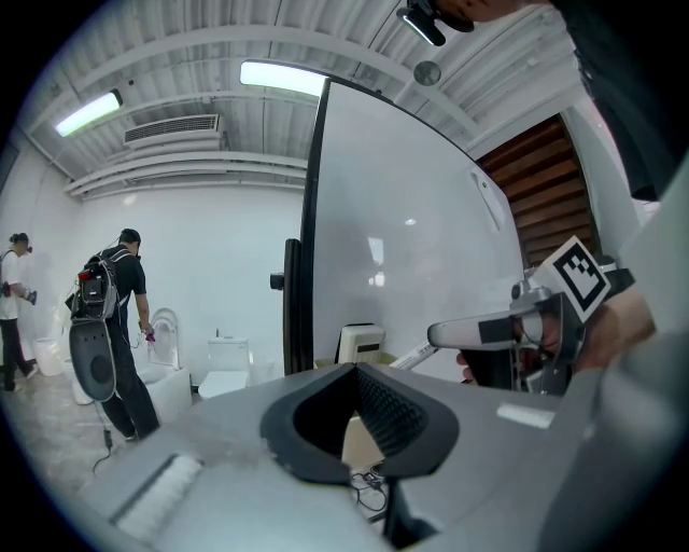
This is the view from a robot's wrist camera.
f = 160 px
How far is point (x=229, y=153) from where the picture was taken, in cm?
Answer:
114.3 cm
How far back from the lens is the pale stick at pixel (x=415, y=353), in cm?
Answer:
15.6 cm
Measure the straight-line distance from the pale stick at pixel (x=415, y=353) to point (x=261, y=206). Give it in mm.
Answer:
2097 mm
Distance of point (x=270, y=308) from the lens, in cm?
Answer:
163.5 cm
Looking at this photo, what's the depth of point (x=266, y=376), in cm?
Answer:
150.8 cm
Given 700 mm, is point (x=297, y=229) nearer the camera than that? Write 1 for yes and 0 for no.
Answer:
0
